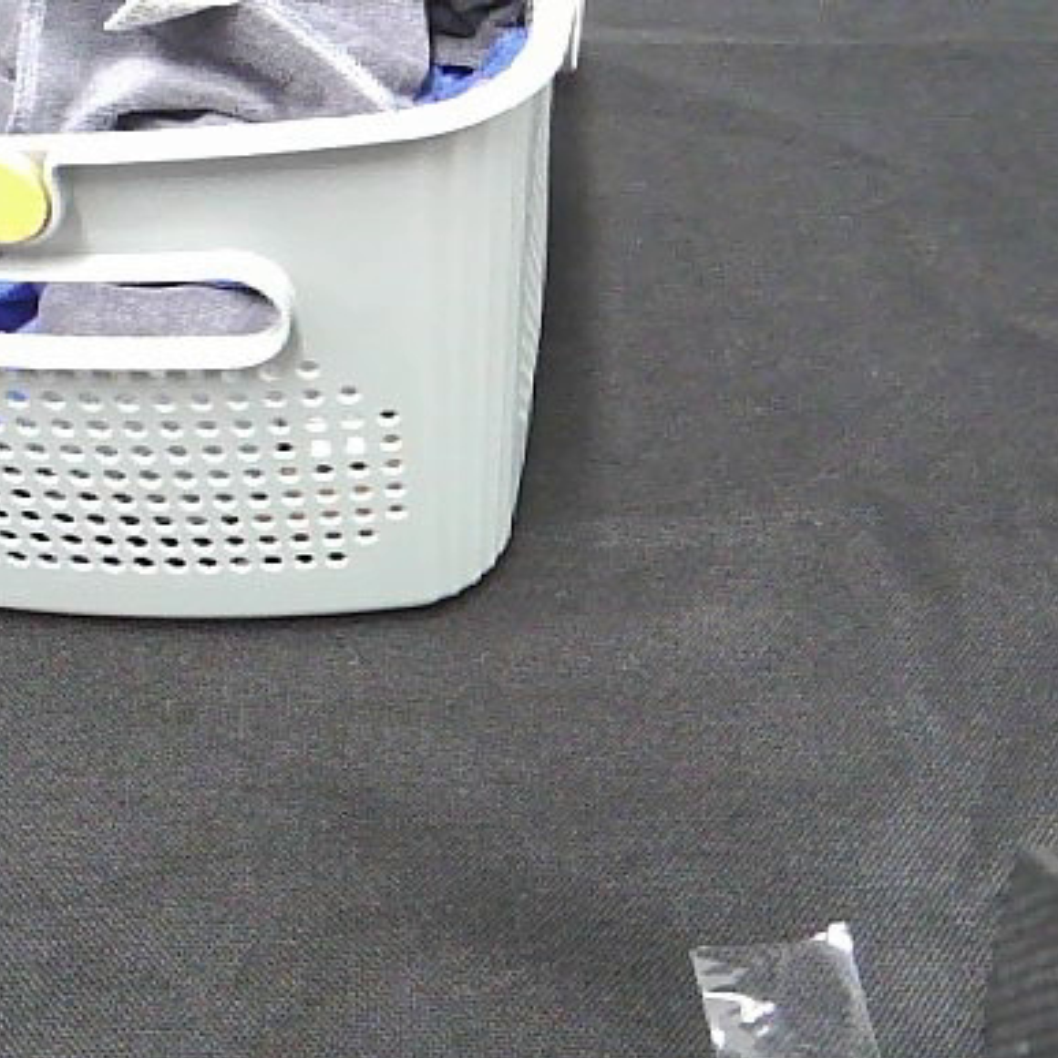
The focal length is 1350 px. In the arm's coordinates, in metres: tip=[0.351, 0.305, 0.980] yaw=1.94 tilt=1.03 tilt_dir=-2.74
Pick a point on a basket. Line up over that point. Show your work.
Basket: pixel (165, 411)
Going straight down, the gripper lands: below the picture
Offset right in the picture: about -0.085 m
Offset up in the picture: about 0.219 m
Picture right, in the arm's axes = (cos(yaw), sin(yaw)) = (cos(1.94), sin(1.94)) = (-0.361, 0.933)
Picture up, in the arm's axes = (-sin(yaw), cos(yaw)) = (-0.933, -0.361)
Move = offset right * picture right + offset up * picture up = -0.085 * (-0.361, 0.933) + 0.219 * (-0.933, -0.361) = (-0.174, -0.158) m
Target = tip + move = (0.351, 0.305) + (-0.174, -0.158) = (0.177, 0.147) m
Distance to move = sqrt((-0.174)^2 + (-0.158)^2) = 0.235 m
Lined up before the move (within 0.02 m)? 0.235 >= 0.02, so no
